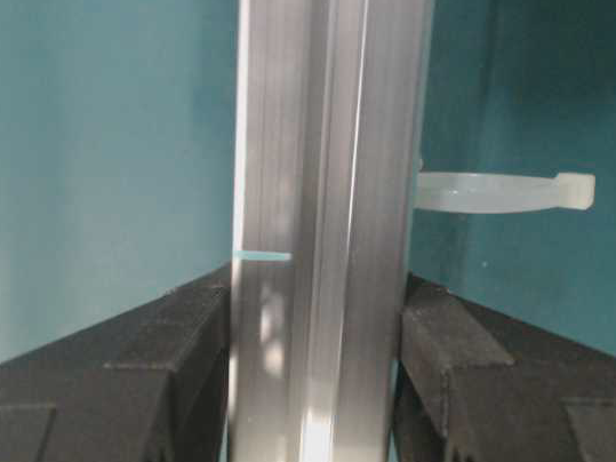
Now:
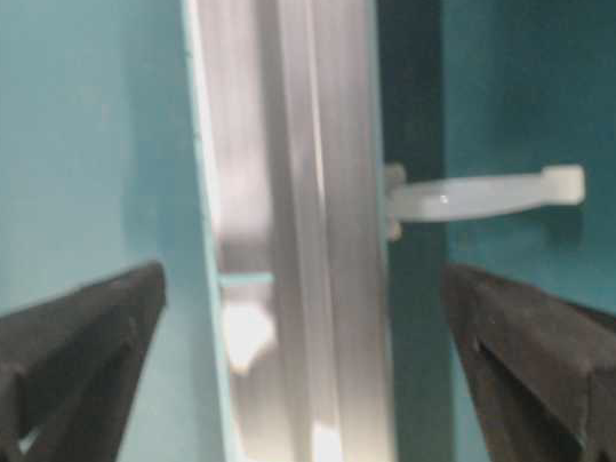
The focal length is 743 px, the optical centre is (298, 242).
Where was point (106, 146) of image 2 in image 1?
[165, 102]
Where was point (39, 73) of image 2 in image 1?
[114, 34]
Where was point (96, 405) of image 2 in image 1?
on the gripper
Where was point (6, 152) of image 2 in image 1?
[78, 99]
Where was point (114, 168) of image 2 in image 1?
[170, 121]
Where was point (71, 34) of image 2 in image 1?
[146, 4]
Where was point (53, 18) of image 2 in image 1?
out of view
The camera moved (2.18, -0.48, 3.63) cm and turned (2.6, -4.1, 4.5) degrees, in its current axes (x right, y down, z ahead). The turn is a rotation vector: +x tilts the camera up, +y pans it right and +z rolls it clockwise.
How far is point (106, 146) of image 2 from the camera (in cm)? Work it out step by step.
Same point in image 1: (165, 102)
Lens distortion: small
Corrected for the turn = (165, 102) rotated by (-2.6, 4.1, -4.5) degrees = (211, 146)
Parallax in x = 211 − 106 = 105 px
Pixels from centre = 211 − 298 = -87 px
Depth = (focal length × move right − pixels from centre × move ahead) / parallax = (743 × 2.18 − (-87) × 3.63) / 105 = (1619.74 − (-315.81)) / 105 = 1935.55 / 105 = 18.4 cm
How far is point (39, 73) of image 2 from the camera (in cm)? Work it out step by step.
Same point in image 1: (114, 34)
Lens distortion: small
Corrected for the turn = (114, 34) rotated by (-2.6, 4.1, -4.5) degrees = (157, 85)
Parallax in x = 157 − 39 = 118 px
Pixels from centre = 157 − 298 = -141 px
Depth = (focal length × move right − pixels from centre × move ahead) / parallax = (743 × 2.18 − (-141) × 3.63) / 118 = (1619.74 − (-511.83)) / 118 = 2131.57 / 118 = 18.1 cm
